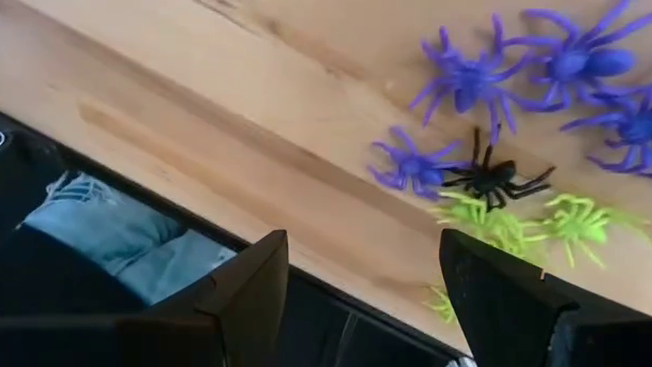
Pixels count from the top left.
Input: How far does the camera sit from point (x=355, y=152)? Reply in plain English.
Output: I'd estimate 5.0 inches.
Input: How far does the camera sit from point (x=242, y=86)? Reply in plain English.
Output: I'd estimate 5.0 inches.
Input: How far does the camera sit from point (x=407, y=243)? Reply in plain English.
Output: I'd estimate 6.0 inches.
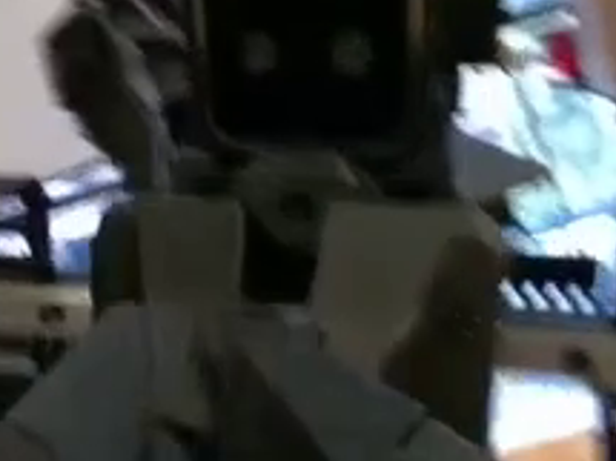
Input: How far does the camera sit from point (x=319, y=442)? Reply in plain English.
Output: I'd estimate 2.9 inches.
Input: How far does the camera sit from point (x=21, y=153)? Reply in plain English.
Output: I'd estimate 120.3 inches.
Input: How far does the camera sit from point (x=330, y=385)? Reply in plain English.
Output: I'd estimate 3.3 inches.
